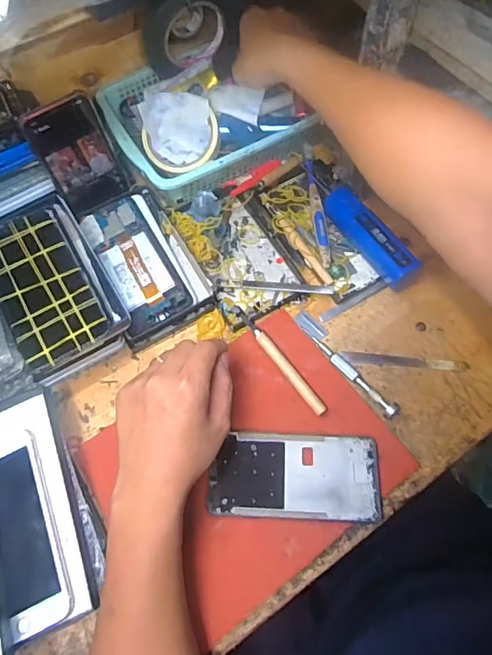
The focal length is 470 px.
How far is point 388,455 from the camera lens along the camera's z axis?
444 mm

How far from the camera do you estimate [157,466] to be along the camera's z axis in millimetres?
367

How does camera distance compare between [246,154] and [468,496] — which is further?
[468,496]

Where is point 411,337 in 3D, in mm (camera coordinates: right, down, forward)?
(175, 10, 498)

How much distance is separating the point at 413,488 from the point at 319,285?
218mm

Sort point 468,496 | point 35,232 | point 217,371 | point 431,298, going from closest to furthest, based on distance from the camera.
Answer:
point 217,371, point 35,232, point 431,298, point 468,496

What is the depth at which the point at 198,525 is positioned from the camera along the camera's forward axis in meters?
0.423

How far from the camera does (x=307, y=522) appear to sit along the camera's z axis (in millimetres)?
420

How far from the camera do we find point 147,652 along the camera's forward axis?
0.341 meters

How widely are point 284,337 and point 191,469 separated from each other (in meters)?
0.180

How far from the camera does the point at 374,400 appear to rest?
1.529 feet

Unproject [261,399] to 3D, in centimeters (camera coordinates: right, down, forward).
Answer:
(1.6, 7.0, 47.3)

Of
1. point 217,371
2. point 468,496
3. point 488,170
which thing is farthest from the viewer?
point 468,496

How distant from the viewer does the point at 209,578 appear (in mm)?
407

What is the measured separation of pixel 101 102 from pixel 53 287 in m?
0.263

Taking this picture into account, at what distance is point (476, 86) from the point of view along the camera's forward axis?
1.254 feet

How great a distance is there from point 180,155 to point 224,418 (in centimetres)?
33.8

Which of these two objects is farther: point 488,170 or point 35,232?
point 35,232

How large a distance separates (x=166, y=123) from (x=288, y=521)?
45.9cm

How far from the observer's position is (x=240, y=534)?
420mm

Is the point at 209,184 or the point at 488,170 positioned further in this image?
the point at 209,184

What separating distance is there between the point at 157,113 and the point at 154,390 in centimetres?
35.4

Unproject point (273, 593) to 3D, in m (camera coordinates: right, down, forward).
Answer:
(0.023, 0.218, 0.405)
